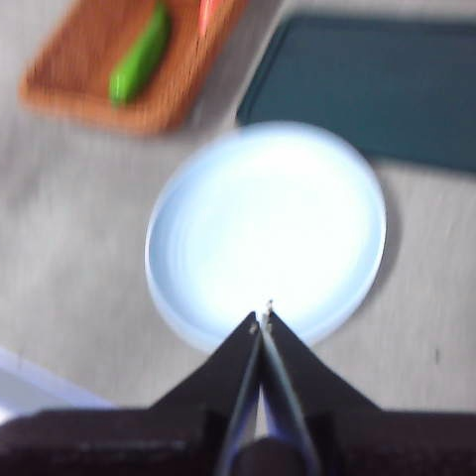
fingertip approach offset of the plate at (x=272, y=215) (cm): 26.5
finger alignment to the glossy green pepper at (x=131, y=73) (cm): left by 13.3, up by 6.1
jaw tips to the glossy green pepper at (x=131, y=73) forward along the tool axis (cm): 38.2
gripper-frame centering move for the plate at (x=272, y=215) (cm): right by 0.9, down by 5.2
